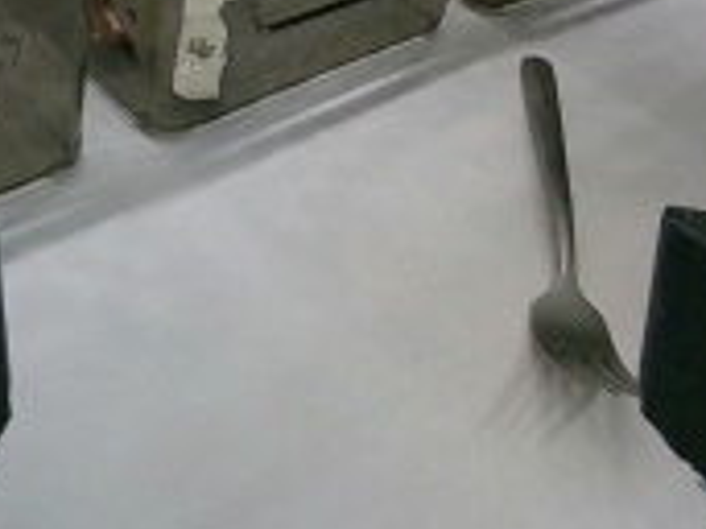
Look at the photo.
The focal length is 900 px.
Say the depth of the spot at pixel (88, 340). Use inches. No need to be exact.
Roughly 9 inches
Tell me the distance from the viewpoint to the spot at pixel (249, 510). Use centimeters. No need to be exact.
Roughly 20 centimeters
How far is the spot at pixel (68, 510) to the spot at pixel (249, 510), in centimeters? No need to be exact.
Roughly 4 centimeters
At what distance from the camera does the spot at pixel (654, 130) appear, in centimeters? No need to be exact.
Roughly 36 centimeters
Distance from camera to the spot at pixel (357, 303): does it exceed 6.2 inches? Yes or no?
Yes
